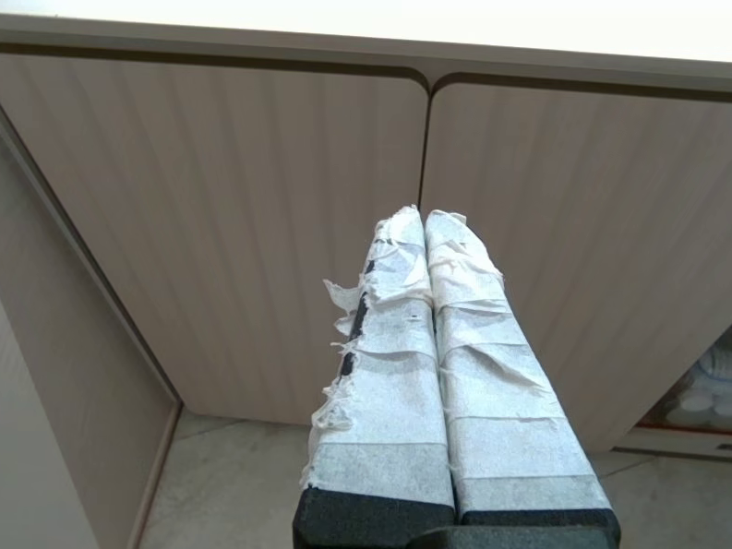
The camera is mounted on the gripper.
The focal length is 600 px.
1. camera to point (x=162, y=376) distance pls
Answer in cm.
119.4cm
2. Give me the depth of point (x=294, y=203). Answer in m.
0.677m
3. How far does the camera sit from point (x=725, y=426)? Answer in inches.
45.9in
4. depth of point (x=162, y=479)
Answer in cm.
124.2cm
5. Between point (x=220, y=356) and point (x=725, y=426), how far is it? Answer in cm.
97.2cm
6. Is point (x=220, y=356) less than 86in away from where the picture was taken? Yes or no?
yes
